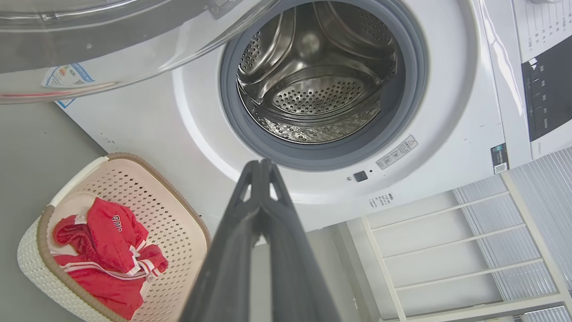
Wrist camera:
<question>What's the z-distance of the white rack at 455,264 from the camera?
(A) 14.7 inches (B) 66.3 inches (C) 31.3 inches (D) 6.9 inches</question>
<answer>B</answer>
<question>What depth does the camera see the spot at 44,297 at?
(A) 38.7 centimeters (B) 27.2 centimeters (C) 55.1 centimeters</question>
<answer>A</answer>
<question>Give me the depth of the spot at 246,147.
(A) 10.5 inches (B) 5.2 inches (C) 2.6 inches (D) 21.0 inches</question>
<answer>D</answer>
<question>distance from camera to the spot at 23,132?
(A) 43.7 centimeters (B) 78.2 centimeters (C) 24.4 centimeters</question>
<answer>A</answer>
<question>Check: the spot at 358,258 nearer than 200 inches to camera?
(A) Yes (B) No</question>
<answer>A</answer>
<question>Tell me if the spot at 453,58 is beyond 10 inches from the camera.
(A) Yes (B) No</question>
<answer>A</answer>
